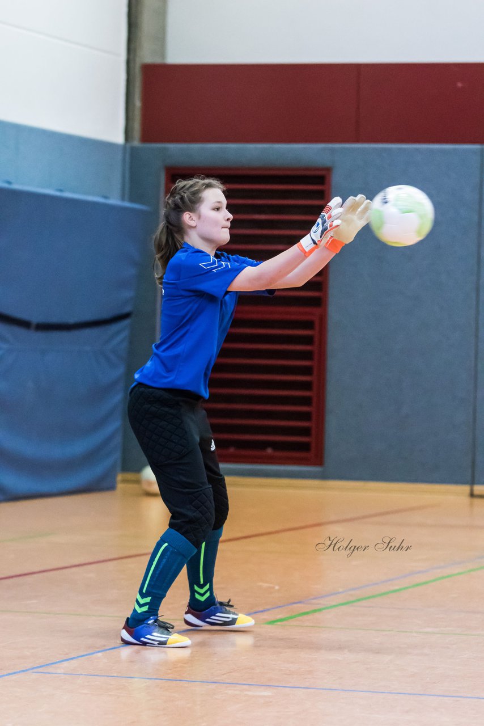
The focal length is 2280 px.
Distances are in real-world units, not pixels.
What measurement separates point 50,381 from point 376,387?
3594 mm

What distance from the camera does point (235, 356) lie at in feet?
68.9

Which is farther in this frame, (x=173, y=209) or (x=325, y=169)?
(x=325, y=169)

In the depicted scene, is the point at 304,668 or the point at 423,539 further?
the point at 423,539

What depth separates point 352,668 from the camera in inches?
306

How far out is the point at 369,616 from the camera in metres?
9.62

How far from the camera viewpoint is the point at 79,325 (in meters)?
18.2

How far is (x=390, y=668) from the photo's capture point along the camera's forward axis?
7.77 m

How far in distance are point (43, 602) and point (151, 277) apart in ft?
35.3

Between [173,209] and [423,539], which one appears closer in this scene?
[173,209]

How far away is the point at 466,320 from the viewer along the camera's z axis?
789 inches

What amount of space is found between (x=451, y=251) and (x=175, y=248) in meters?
11.4

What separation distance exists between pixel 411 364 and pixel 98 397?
10.0 ft

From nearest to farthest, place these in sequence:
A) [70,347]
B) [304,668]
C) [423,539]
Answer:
1. [304,668]
2. [423,539]
3. [70,347]

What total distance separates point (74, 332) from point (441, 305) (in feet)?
12.1

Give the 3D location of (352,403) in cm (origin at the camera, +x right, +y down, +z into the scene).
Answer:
(99, 36, 2037)

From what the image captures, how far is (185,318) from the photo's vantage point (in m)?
8.50

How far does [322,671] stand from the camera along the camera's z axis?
769 centimetres

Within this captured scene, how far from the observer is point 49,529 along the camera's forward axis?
48.5 ft

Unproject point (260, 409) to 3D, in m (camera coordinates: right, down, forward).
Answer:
(0.17, 0.43, 20.86)

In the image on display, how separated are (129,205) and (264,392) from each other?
111 inches

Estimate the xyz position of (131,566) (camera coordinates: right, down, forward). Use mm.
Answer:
(-573, 1056, 11875)

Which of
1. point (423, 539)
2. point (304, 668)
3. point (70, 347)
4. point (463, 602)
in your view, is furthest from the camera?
point (70, 347)
